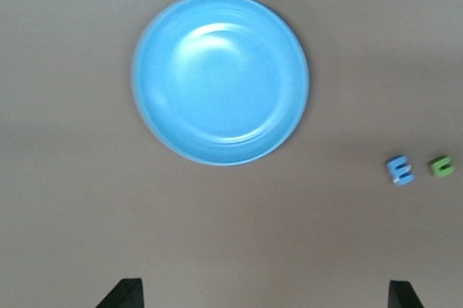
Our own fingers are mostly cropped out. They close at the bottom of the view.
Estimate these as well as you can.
My fingers vs the blue plate located at x=222, y=82: how far apart, left to right? Answer: Close to 2.9 in left.
How much further along its pointing direction must the tool tip go to reach the level of the blue plate located at x=222, y=82? Answer: 13.7 in from the fingertips.
vertical distance from gripper axis to the blue plate located at x=222, y=82 (gripper frame)? Answer: That's 4.3 in up, gripper frame.
